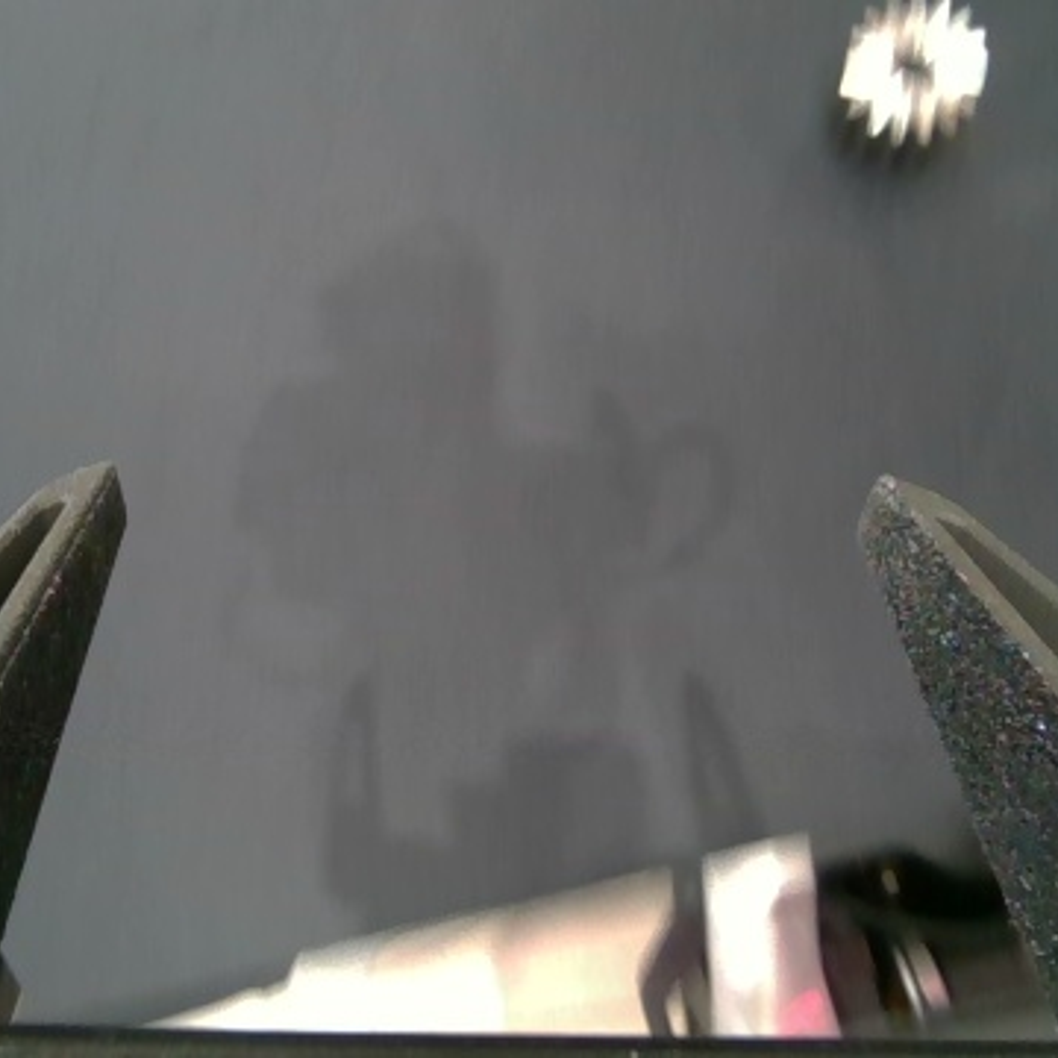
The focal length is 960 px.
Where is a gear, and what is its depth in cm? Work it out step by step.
Location: (921, 54)
Edges: (844, 73), (985, 73)
Apparent size = 985 - 844 = 141 px
Real size ≈ 4.3 cm
Distance = focal length · real size / apparent size = 960 · 4.3 / 141 = 29.3 cm
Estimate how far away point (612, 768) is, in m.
0.300
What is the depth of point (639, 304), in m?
0.323
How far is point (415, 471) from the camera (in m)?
0.322
